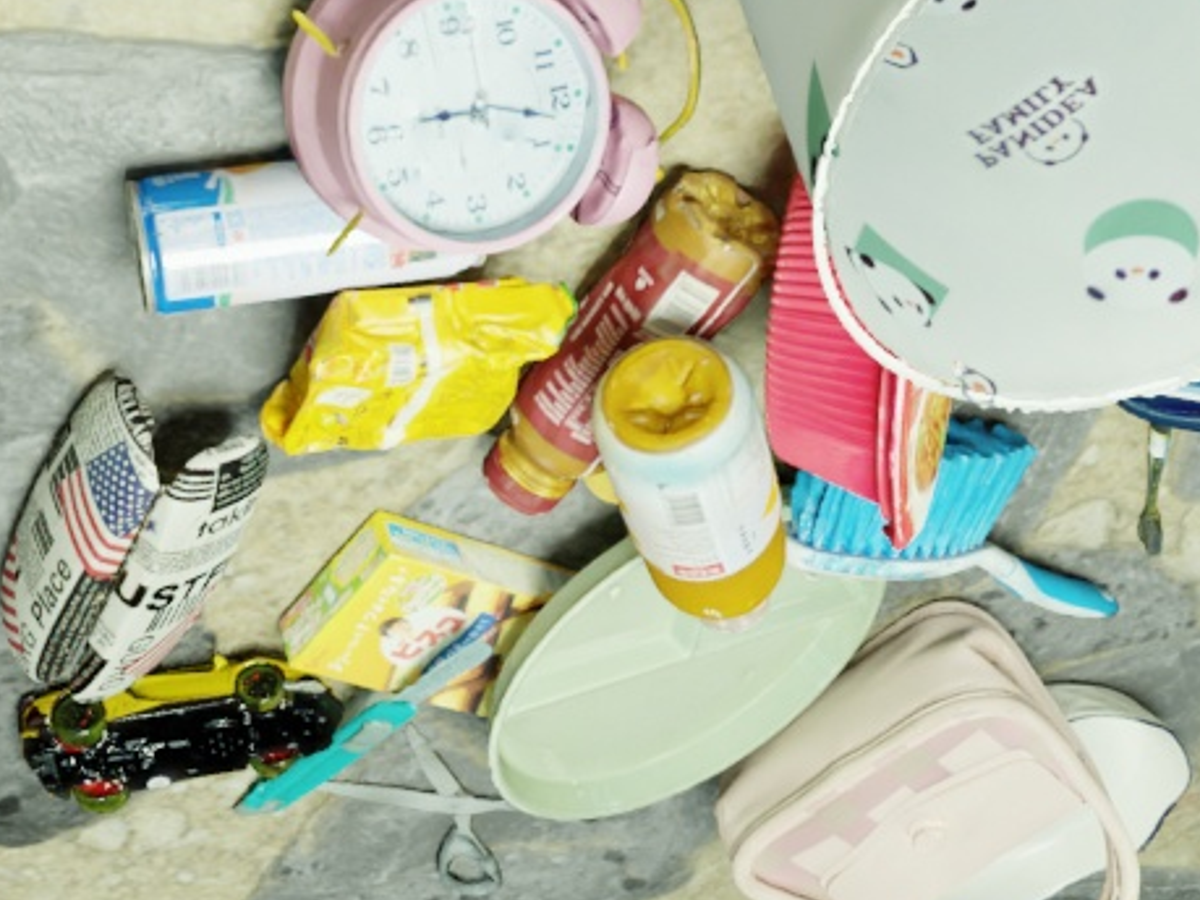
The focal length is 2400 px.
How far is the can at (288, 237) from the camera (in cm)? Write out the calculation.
Edge pixels: (147, 302), (485, 257)
Physical size ~ 13.4 cm
Size in the image = sqrt((485 - 147)**2 + (302 - 257)**2) = 341 px
Distance = focal length * physical size / size in the image = 2400 * 13.4 / 341 = 94.3 cm
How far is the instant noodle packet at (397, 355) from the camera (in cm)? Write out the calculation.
Edge pixels: (261, 426), (573, 300)
Physical size ~ 13.9 cm
Size in the image = sqrt((573 - 261)**2 + (426 - 300)**2) = 336 px
Distance = focal length * physical size / size in the image = 2400 * 13.9 / 336 = 99.3 cm
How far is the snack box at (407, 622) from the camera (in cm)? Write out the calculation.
Edge pixels: (280, 633), (569, 574)
Physical size ~ 14.3 cm
Size in the image = sqrt((569 - 280)**2 + (633 - 574)**2) = 295 px
Distance = focal length * physical size / size in the image = 2400 * 14.3 / 295 = 116.3 cm
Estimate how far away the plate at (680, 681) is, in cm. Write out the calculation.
Edge pixels: (503, 656), (855, 653)
Physical size ~ 17.7 cm
Size in the image = sqrt((855 - 503)**2 + (656 - 653)**2) = 352 px
Distance = focal length * physical size / size in the image = 2400 * 17.7 / 352 = 120.7 cm
